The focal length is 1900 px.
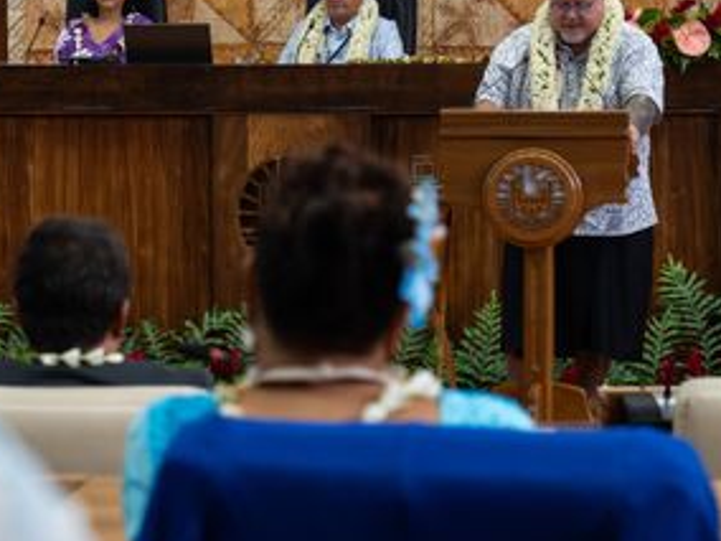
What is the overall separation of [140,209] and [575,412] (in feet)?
7.08

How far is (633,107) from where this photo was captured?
17.7 feet

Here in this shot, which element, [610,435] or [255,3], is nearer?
[610,435]

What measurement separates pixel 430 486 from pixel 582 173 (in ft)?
9.92

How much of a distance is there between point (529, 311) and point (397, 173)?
2.46 metres

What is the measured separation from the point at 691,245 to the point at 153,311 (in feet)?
5.95

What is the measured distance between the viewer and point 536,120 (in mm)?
4506

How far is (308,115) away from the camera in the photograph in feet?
21.0

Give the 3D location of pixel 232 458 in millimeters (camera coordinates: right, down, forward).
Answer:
(-105, 154, 1560)

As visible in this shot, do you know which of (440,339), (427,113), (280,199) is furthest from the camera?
(427,113)

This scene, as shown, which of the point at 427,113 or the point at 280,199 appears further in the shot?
the point at 427,113

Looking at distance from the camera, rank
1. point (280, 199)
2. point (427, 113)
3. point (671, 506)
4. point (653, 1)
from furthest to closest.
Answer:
point (653, 1) > point (427, 113) > point (280, 199) > point (671, 506)

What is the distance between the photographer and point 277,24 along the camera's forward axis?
32.4ft

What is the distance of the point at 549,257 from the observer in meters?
4.40

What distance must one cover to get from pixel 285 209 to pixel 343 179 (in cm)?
7

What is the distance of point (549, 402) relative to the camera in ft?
14.0

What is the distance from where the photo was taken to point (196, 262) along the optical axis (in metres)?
6.45

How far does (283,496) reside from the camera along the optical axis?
5.06 feet

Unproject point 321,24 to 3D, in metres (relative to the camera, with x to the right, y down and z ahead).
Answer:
(-0.16, -1.01, 7.82)

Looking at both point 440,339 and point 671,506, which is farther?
point 440,339

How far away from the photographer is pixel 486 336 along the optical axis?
6126 millimetres

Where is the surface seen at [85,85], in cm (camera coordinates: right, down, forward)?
(-95, -64, 649)

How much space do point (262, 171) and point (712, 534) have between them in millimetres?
4902
